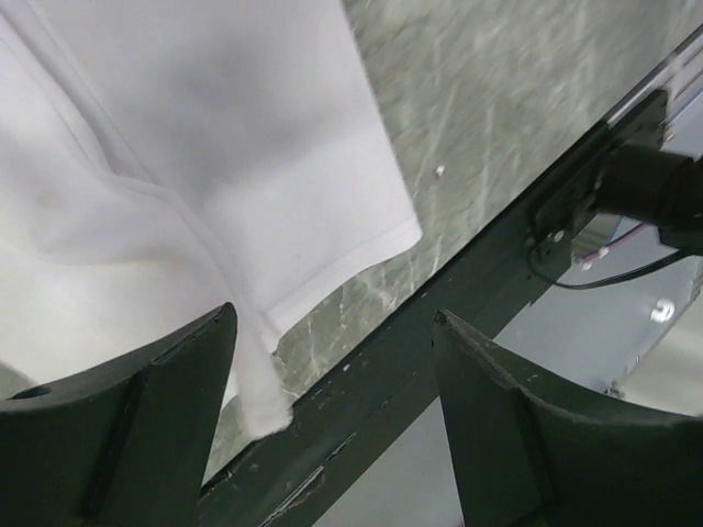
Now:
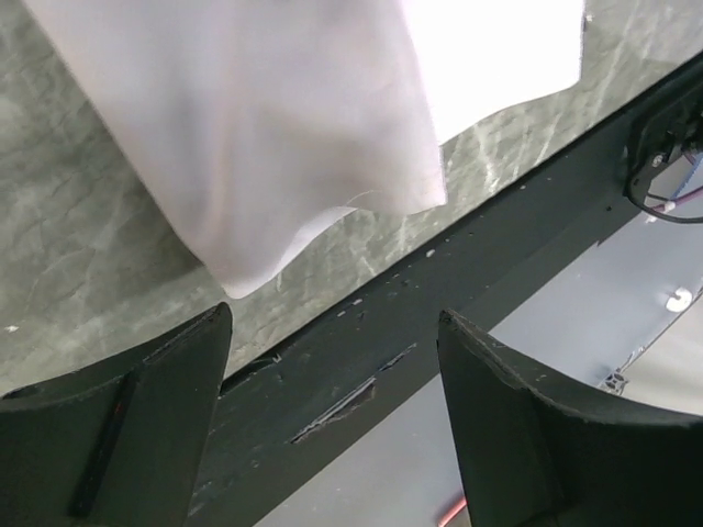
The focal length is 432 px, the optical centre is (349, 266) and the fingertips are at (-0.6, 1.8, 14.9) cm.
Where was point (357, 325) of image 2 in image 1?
[295, 433]
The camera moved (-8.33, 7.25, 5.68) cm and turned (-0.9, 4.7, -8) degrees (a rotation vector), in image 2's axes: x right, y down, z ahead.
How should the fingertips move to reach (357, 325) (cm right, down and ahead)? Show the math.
Same point in image 1: (295, 433)
Lens distortion: small
Without the rotation = (295, 433) rotated by (0.9, -4.7, 8) degrees = (236, 416)
Parallax in x = 236 − 357 = -121 px
Pixels from centre = 236 − 349 = -113 px
Depth = (focal length × move right − pixels from centre × move ahead) / parallax = (432 × (-8.33) − (-113) × 5.68) / (-121) = (-3598.56 − (-641.84)) / (-121) = -2956.72 / (-121) = 24.4 cm
Right of the camera = (x − centre x) × depth / focal length = (357 − 349) × 24.4 / 432 = 0.5 cm
Down from the camera = (y − centre y) × depth / focal length = (325 − 266) × 24.4 / 432 = 3.3 cm
From the fingertips = (right, down, depth) − fingertips = (0.5, 3.3, 24.4) − (-0.6, 1.8, 14.9) = (1.1, 1.5, 9.5) cm
Between the fingers? no
